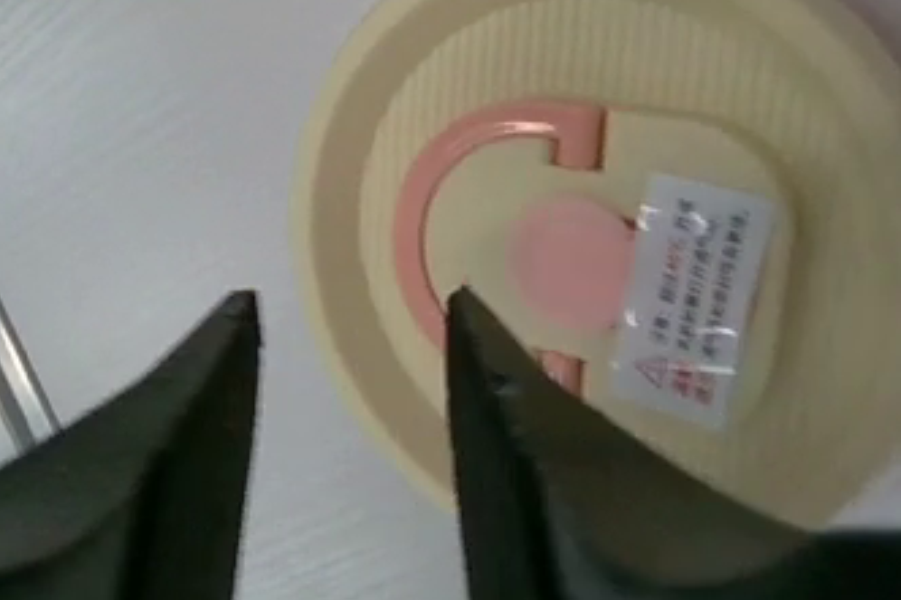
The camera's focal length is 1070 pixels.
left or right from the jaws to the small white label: Right.
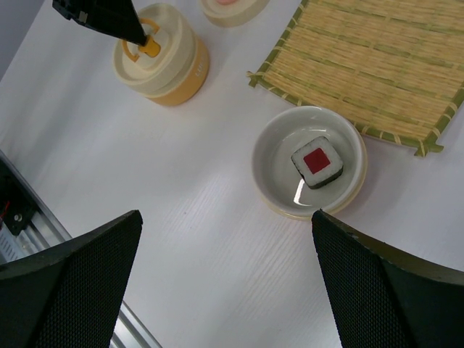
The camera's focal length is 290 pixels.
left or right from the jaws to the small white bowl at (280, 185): Right.
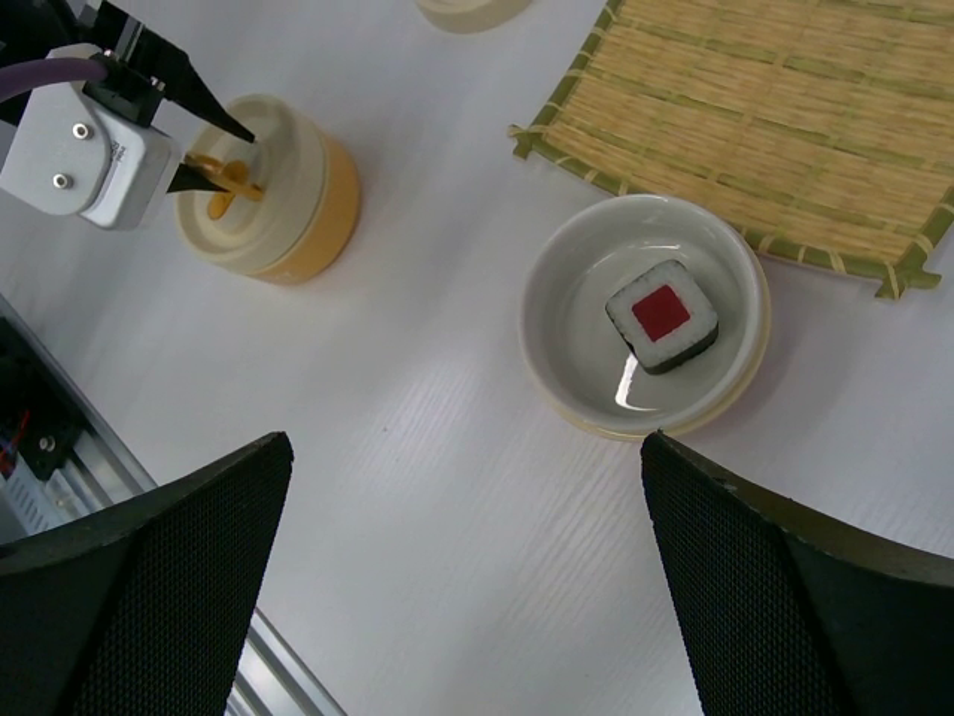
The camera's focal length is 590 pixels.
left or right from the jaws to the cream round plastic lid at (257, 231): Left.
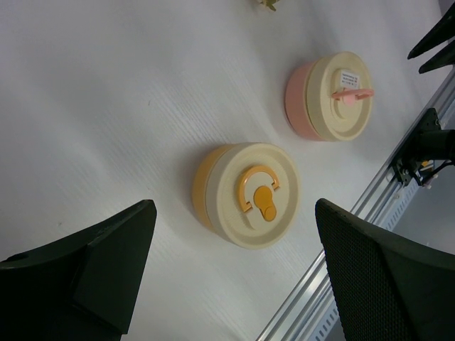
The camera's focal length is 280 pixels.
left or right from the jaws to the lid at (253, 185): Right.
